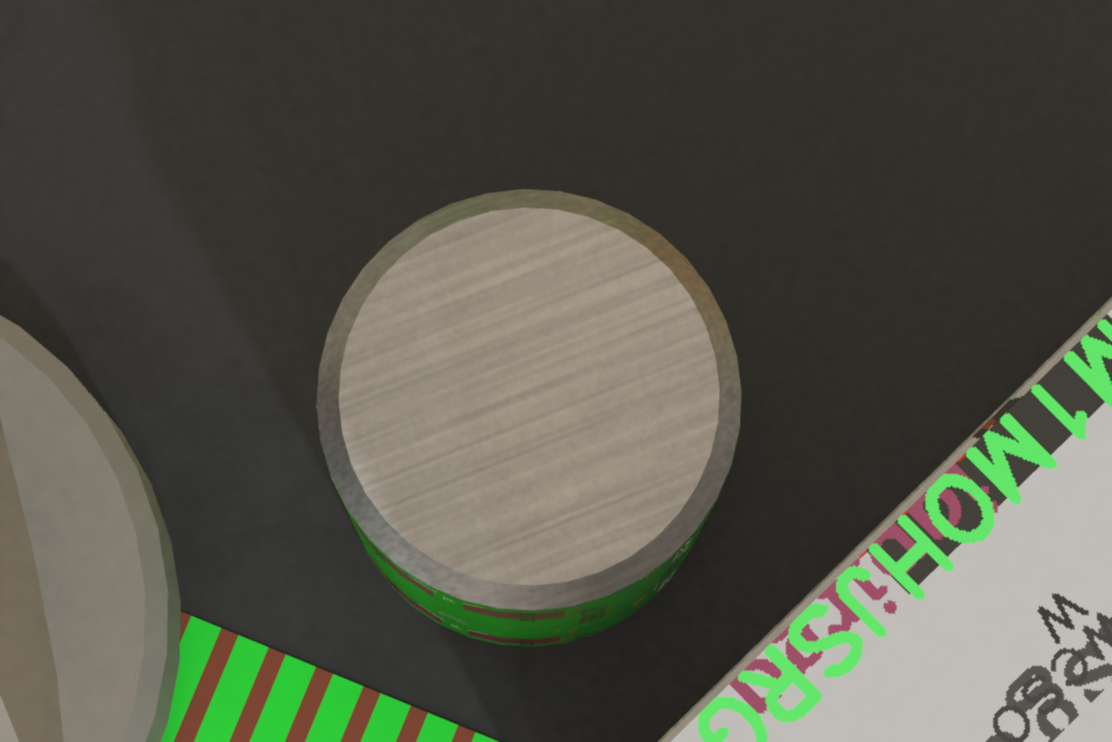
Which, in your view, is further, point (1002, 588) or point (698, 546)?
point (698, 546)

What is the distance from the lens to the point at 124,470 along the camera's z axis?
28.01 inches

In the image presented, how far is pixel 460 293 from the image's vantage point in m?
0.640

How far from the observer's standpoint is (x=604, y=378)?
63.8 cm

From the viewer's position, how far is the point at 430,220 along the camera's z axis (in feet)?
2.115

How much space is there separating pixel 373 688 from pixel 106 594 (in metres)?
0.064

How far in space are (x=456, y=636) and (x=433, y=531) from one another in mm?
111

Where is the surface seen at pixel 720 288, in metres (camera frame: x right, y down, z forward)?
(0.034, -0.017, 0.752)

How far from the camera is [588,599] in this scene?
2.089 feet

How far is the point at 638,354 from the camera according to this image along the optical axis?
25.16 inches

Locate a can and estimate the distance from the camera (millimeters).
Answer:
[528,414], 637 millimeters

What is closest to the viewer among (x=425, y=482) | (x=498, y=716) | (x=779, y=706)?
(x=779, y=706)

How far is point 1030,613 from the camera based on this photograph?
45.3 cm

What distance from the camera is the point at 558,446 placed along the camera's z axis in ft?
2.089

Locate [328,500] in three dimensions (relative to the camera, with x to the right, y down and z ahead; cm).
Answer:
(-4.6, 2.6, 74.5)

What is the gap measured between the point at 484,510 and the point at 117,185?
15.5cm

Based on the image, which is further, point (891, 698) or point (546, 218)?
point (546, 218)

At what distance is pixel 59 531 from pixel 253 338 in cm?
6.5
